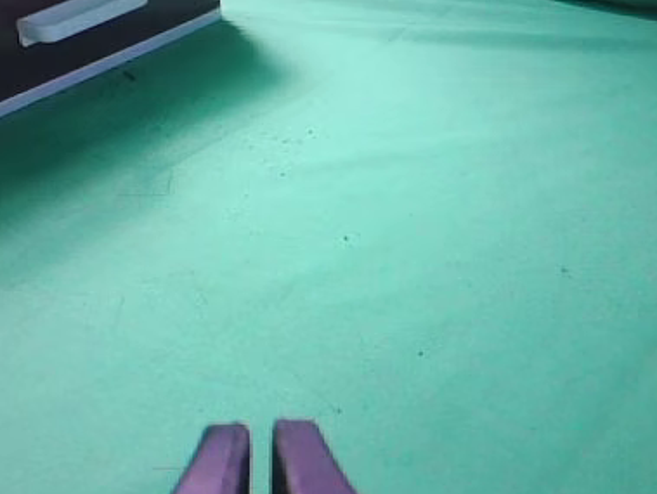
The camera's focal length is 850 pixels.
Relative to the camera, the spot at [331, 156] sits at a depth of 59 cm.
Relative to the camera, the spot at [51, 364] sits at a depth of 42 cm.
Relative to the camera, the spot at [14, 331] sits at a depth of 44 cm.
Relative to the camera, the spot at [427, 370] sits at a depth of 43 cm.
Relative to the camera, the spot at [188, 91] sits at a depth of 66 cm.
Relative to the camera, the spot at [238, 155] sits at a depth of 59 cm.
